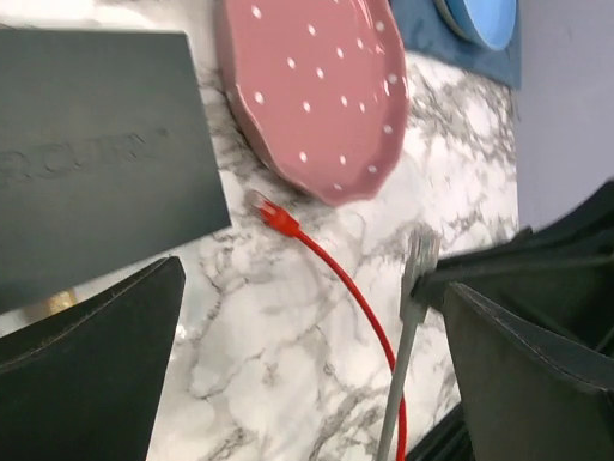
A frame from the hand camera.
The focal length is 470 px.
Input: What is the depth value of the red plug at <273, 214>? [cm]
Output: Around 29.9 cm.
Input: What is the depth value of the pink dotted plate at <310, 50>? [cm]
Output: Around 32.3 cm.
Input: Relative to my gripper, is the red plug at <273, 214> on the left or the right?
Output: Left.
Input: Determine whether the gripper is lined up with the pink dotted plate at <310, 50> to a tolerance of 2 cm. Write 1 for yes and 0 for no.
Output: 0
